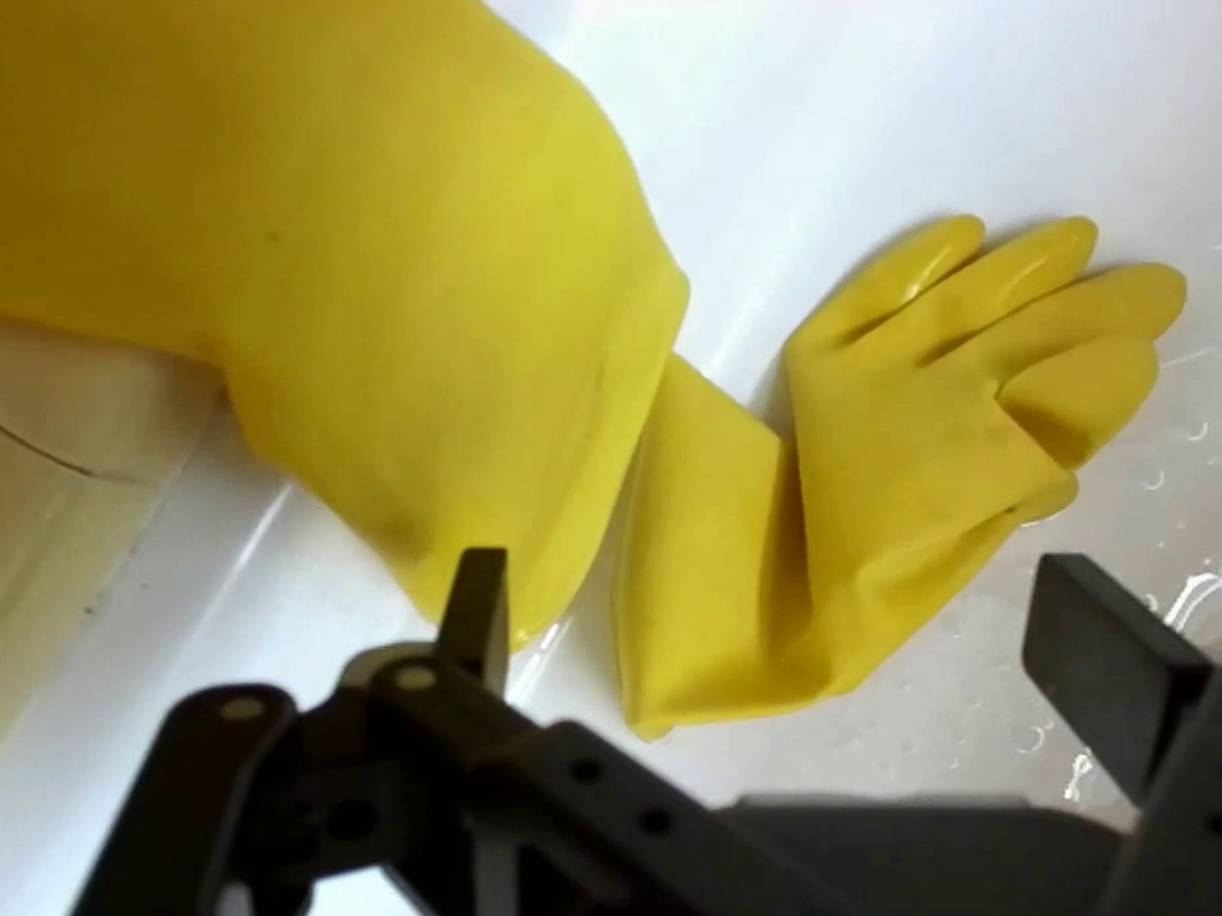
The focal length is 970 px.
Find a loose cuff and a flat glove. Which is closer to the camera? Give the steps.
Loose cuff: at (521, 448), depth ≈ 20.5 cm
Flat glove: at (878, 490), depth ≈ 30.0 cm
Compare the depths: 20.5 < 30.0
Answer: loose cuff
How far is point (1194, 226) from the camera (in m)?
0.33
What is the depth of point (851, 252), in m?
0.33
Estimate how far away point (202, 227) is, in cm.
15.4
